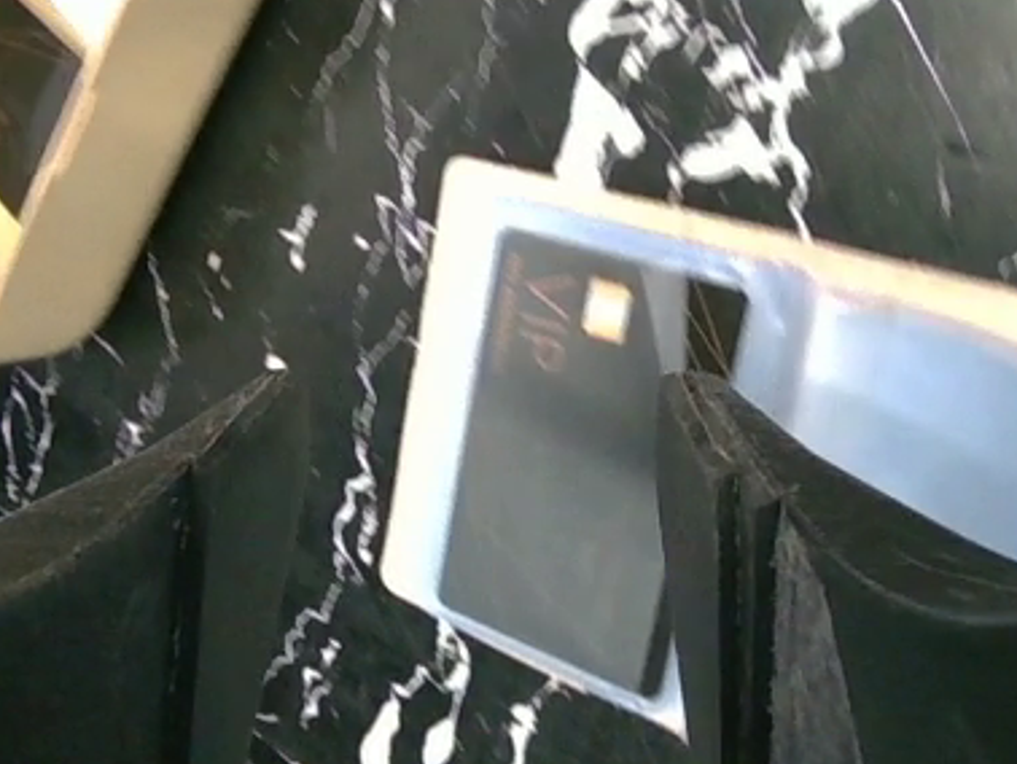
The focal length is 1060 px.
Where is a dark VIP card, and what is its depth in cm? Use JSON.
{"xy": [555, 517], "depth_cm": 21.6}
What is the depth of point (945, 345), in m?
0.178
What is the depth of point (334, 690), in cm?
26.6
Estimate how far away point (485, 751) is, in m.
0.243
